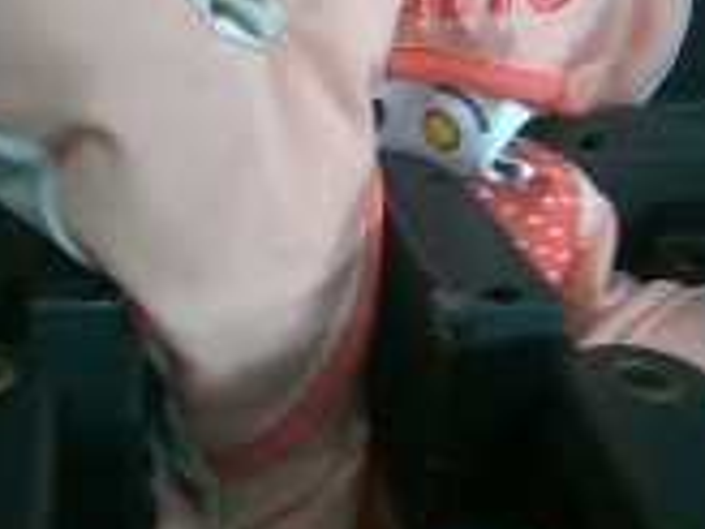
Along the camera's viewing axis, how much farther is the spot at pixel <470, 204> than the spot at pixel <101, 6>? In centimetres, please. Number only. 2.1
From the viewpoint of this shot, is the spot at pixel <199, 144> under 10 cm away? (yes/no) Yes
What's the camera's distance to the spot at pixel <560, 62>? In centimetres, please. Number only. 9.2
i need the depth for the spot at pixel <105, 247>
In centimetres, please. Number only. 7.6
